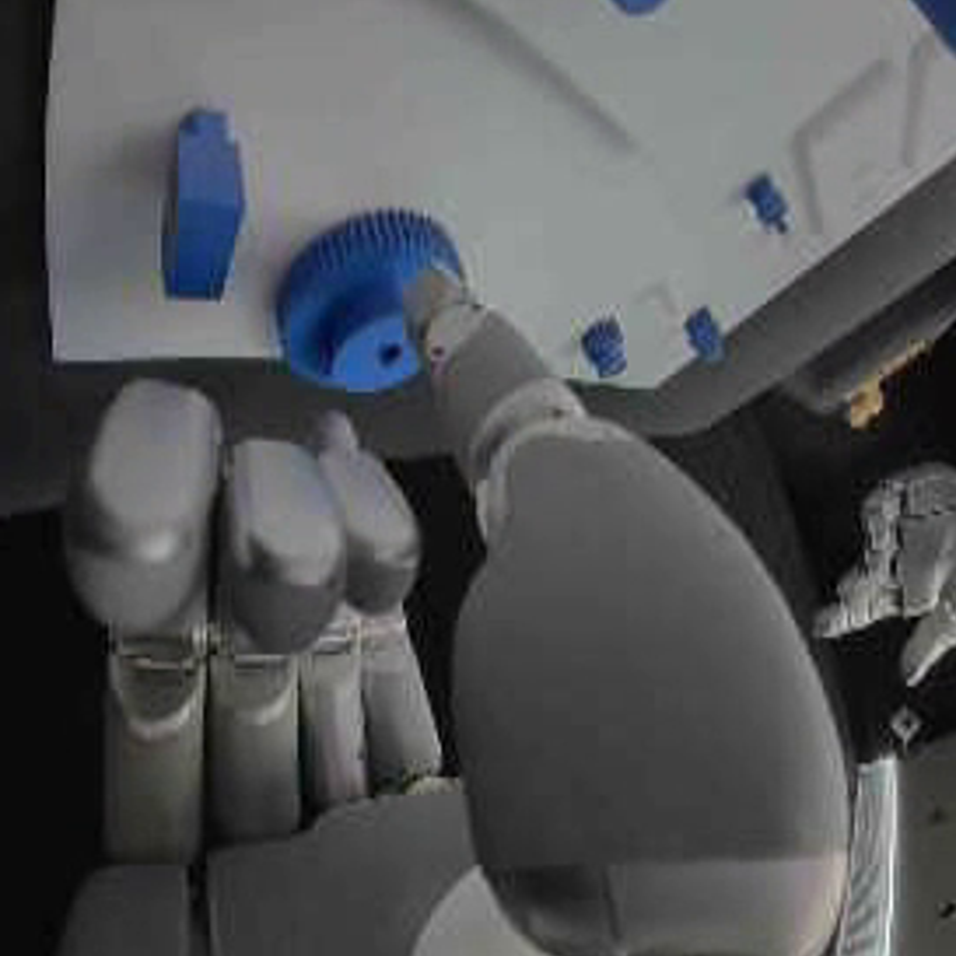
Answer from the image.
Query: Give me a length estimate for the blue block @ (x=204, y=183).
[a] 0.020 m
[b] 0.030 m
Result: [b] 0.030 m
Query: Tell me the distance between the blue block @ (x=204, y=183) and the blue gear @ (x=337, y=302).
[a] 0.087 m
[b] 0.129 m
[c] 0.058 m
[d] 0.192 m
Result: [c] 0.058 m
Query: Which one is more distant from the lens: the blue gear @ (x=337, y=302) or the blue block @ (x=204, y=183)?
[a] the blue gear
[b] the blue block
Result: [a] the blue gear
